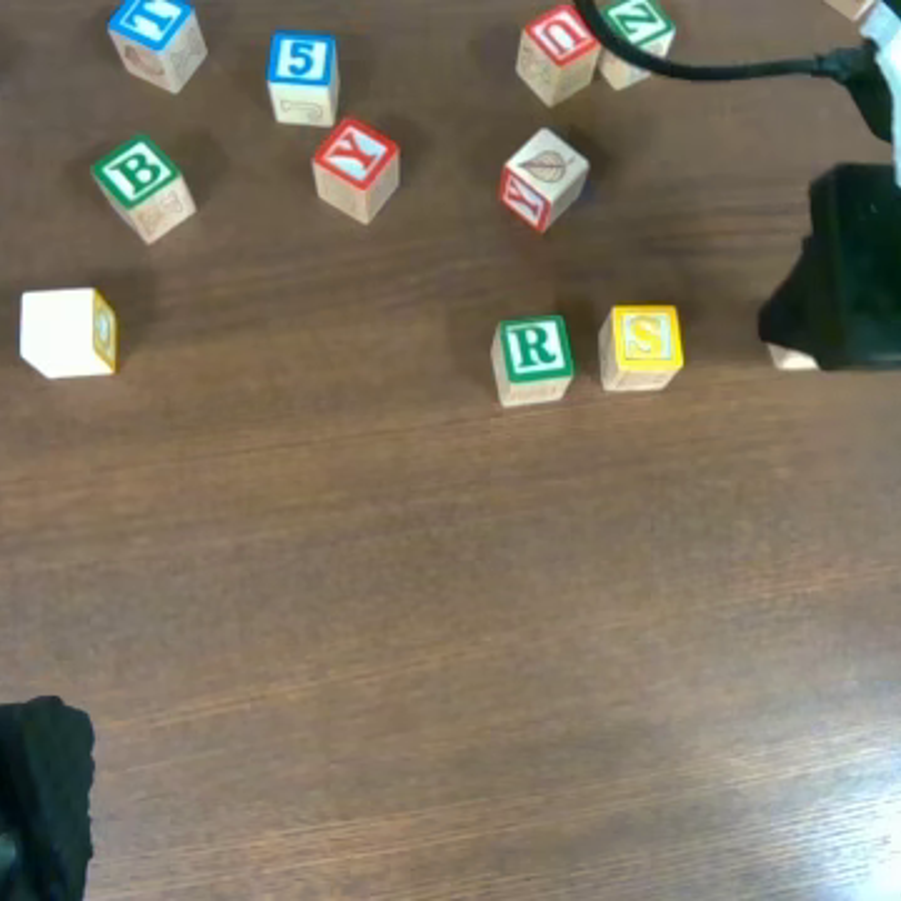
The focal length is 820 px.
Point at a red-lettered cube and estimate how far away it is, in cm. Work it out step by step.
Location: (359, 153)
Edge pixels: (330, 204), (381, 136)
Size in pixels = sqrt((381 - 330)^2 + (204 - 136)^2) = 85 px
Real size ≈ 4.1 cm
Distance = focal length * real size / size in pixels = 820 * 4.1 / 85 = 39.6 cm
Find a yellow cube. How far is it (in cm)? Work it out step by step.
Location: (644, 359)
Edge pixels: (601, 347), (679, 347)
Size in pixels = 679 - 601 = 78 px
Real size ≈ 3.5 cm
Distance = focal length * real size / size in pixels = 820 * 3.5 / 78 = 36.8 cm
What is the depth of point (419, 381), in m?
0.383
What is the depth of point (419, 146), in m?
0.417
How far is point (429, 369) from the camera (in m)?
0.385
